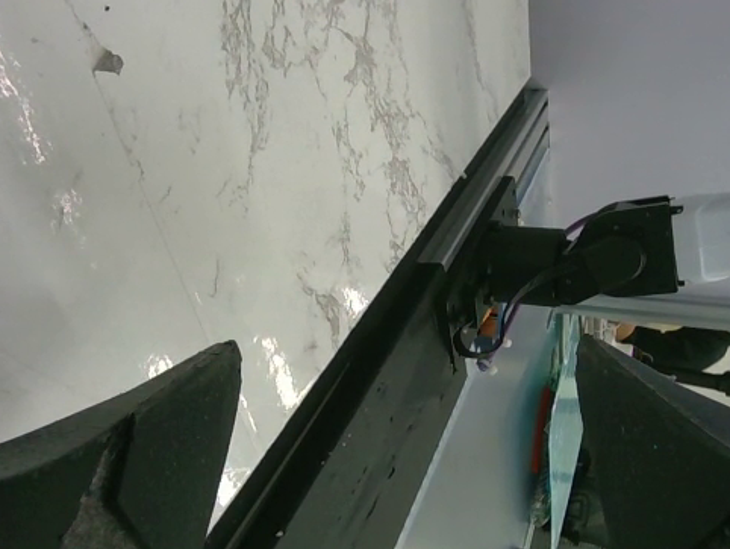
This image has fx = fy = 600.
how far away is pixel (232, 499) from the camera in this shot
Options: 37.1 centimetres | 22.6 centimetres
=> 22.6 centimetres
depth of pixel (117, 23)
Options: 16.5 centimetres | 36.6 centimetres | 54.5 centimetres | 24.6 centimetres
=> 16.5 centimetres
Does the gap between the lens and pixel (444, 385) exceed 32 centimetres?
Options: No | Yes
=> Yes
